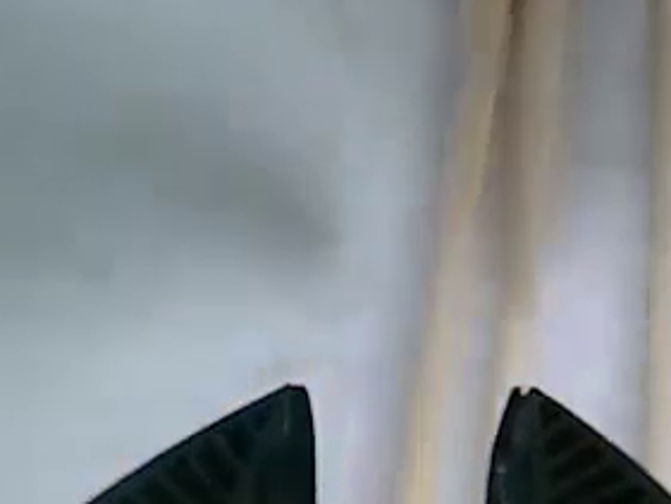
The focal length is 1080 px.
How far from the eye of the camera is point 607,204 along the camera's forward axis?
169mm

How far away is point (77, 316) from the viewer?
162 mm

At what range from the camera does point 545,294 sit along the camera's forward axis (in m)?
0.171

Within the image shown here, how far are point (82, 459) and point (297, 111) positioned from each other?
6.3 centimetres

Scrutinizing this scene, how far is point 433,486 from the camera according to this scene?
6.91 inches

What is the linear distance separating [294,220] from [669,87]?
6.1cm

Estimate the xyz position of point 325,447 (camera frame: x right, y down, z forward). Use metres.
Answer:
(-0.002, 0.031, 0.172)

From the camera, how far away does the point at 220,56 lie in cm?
15.6

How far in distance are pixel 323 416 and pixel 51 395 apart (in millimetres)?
42

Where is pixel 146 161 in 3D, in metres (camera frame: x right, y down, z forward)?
(-0.028, -0.013, 0.158)

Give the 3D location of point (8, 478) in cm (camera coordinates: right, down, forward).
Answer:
(-5.0, 3.4, 16.6)

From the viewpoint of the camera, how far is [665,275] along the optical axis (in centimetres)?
17.2

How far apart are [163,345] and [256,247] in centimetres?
2.1

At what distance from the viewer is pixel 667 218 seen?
170 mm

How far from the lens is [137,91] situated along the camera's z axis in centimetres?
15.6

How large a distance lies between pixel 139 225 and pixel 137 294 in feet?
0.035

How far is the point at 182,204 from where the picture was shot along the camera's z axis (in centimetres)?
16.0

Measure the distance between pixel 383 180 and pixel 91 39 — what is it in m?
0.047
